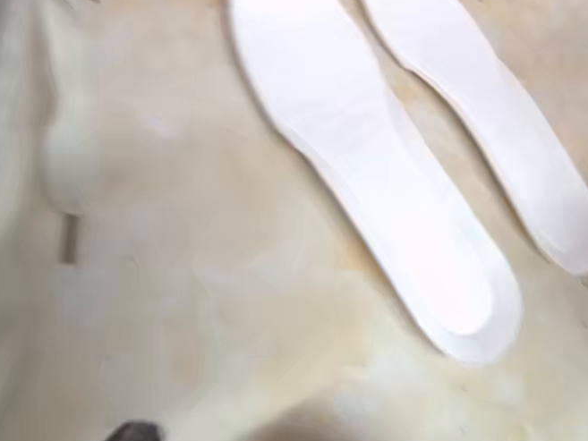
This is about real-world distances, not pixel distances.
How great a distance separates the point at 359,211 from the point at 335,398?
80mm

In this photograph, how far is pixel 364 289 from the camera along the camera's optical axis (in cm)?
28.6

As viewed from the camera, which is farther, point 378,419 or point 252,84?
point 252,84

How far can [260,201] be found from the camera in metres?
0.286

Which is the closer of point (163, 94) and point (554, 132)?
point (163, 94)

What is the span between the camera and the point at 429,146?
334mm

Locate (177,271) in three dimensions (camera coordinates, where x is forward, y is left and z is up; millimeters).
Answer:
(261, 44, -17)

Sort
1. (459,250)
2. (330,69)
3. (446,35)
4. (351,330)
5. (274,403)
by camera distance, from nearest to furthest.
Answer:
(274,403)
(351,330)
(459,250)
(330,69)
(446,35)

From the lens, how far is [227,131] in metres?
0.293

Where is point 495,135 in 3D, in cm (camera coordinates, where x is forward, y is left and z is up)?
(34.6, -12.2, 4.7)

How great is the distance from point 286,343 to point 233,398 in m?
0.029

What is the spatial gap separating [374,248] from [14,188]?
0.158 meters

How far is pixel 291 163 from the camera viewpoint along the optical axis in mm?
299

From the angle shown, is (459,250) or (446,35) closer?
(459,250)

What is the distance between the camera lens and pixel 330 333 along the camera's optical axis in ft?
0.897

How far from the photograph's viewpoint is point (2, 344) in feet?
0.670

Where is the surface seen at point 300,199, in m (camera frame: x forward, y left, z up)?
(0.293, -0.005, 0.011)

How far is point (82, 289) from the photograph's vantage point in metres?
0.248

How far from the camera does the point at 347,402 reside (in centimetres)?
26.4

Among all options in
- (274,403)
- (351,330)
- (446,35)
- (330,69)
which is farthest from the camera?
(446,35)

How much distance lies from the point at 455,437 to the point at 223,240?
12.9 centimetres

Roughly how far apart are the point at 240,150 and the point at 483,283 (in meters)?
0.133

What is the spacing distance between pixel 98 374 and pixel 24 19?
12.0cm
